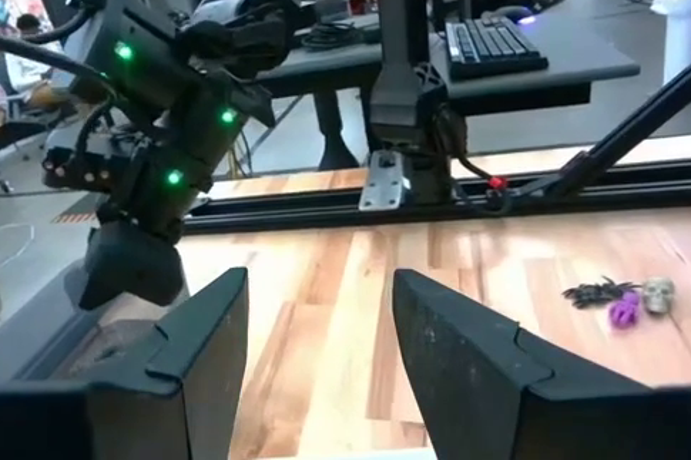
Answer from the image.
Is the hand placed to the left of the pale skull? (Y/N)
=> Y
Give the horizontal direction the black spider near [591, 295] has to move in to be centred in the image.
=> left
